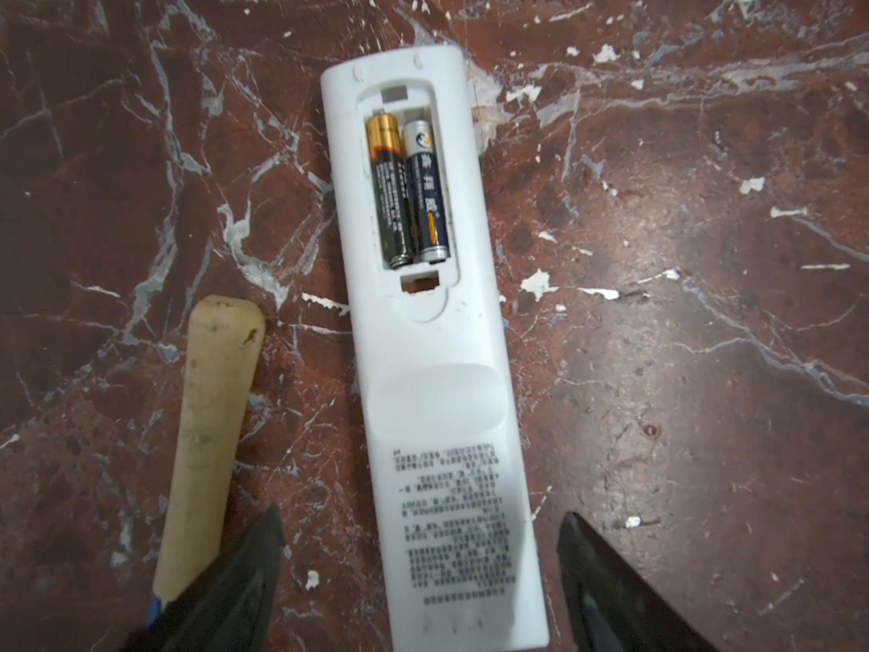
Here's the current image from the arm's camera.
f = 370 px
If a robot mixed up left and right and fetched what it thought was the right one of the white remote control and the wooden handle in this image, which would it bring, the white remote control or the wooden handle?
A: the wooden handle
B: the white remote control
A
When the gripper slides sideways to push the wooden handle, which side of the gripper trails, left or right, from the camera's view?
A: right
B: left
A
